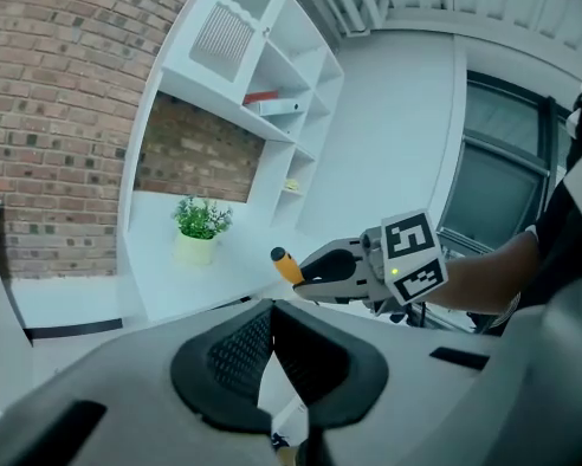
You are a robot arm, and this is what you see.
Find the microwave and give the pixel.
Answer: Not in the image.
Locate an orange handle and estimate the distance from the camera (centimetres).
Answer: (283, 264), 22 cm
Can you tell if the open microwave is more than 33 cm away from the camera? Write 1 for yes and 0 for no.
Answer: Not in view.
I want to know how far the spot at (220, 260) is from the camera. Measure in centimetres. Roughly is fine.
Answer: 54 cm.
